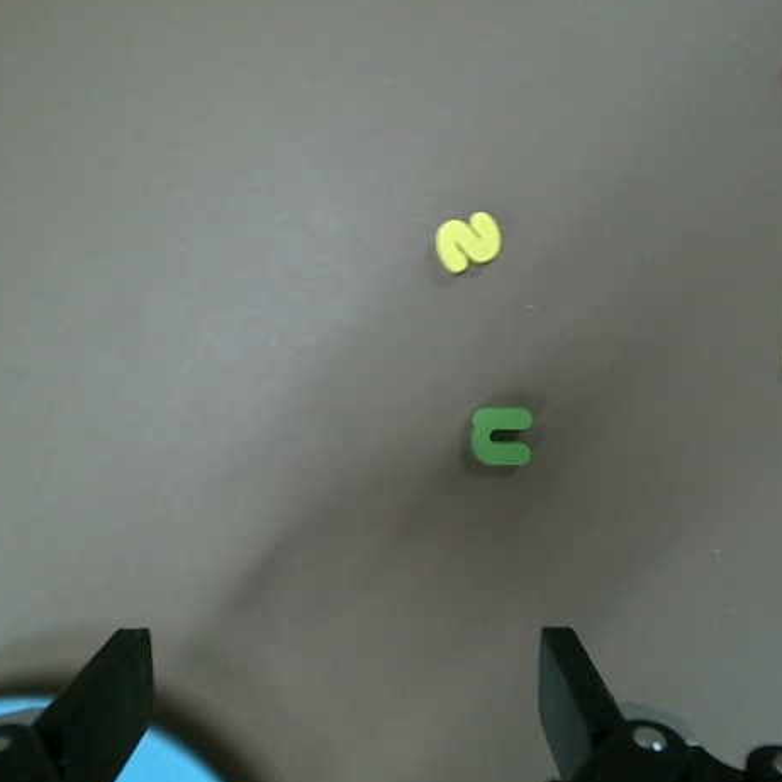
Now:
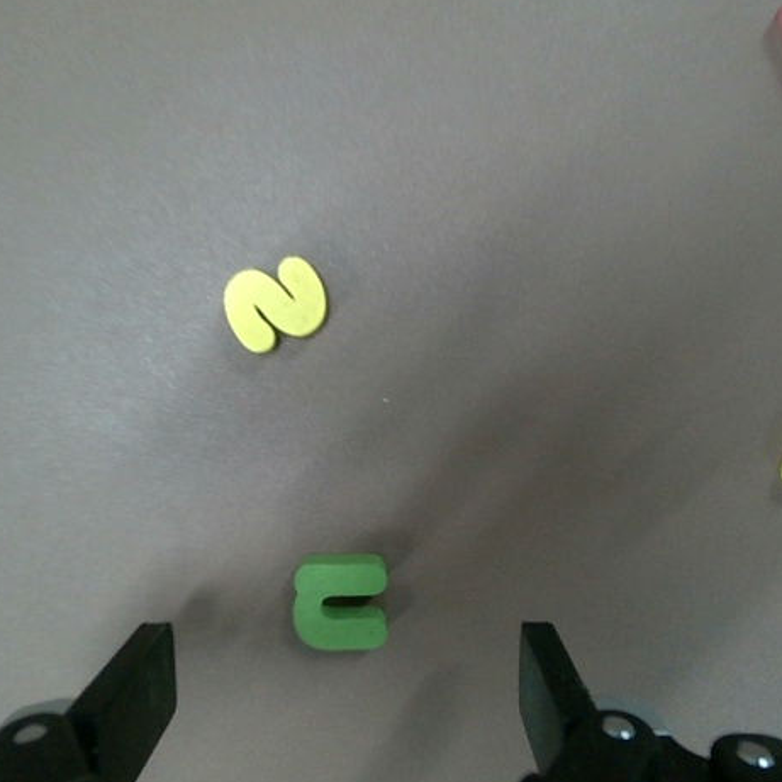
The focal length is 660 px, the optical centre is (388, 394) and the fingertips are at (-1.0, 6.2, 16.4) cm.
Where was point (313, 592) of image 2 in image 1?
[485, 426]
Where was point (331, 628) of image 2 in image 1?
[496, 450]
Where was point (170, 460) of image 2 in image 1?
[391, 341]
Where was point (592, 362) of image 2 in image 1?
[664, 285]
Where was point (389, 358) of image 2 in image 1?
[535, 279]
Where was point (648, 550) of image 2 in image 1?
[699, 410]
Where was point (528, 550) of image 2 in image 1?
[620, 408]
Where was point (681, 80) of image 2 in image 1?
[727, 102]
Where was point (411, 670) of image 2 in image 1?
[544, 483]
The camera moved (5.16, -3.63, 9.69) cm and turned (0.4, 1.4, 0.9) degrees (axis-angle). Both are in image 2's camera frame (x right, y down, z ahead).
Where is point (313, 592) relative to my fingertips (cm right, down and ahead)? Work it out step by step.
In image 1: (485, 426)
Lens distortion: small
With the camera's turn undone = (485, 426) rotated by (-0.4, -1.4, -0.9) degrees = (469, 429)
Shift in y = 429 − 592 = -163 px
Pixels from centre = 429 − 394 = 35 px
Depth = (focal length × move down − pixels from centre × move ahead) / shift = (660 × (-3.63) − 35 × 9.69) / (-163) = (-2395.8 − 339.15) / (-163) = -2734.95 / (-163) = 16.8 cm
Right of the camera = (x − centre x) × depth / focal length = (313 − 388) × 16.8 / 660 = -1.9 cm
Down from the camera = (y − centre y) × depth / focal length = (592 − 394) × 16.8 / 660 = 5.0 cm
From the fingertips = (right, down, depth) − fingertips = (-1.9, 5.0, 16.8) − (-1.0, 6.2, 16.4) = (-0.9, -1.2, 0.4) cm
Between the fingers? maybe
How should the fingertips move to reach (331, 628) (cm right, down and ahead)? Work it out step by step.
In image 1: (496, 450)
Lens distortion: small
With the camera's turn undone = (496, 450) rotated by (-0.4, -1.4, -0.9) degrees = (480, 453)
Shift in y = 453 − 628 = -175 px
Pixels from centre = 453 − 394 = 59 px
Depth = (focal length × move down − pixels from centre × move ahead) / shift = (660 × (-3.63) − 59 × 9.69) / (-175) = (-2395.8 − 571.71) / (-175) = -2967.51 / (-175) = 17.0 cm
Right of the camera = (x − centre x) × depth / focal length = (331 − 388) × 17.0 / 660 = -1.5 cm
Down from the camera = (y − centre y) × depth / focal length = (628 − 394) × 17.0 / 660 = 6.0 cm
From the fingertips = (right, down, depth) − fingertips = (-1.5, 6.0, 17.0) − (-1.0, 6.2, 16.4) = (-0.5, -0.2, 0.6) cm
Between the fingers? maybe
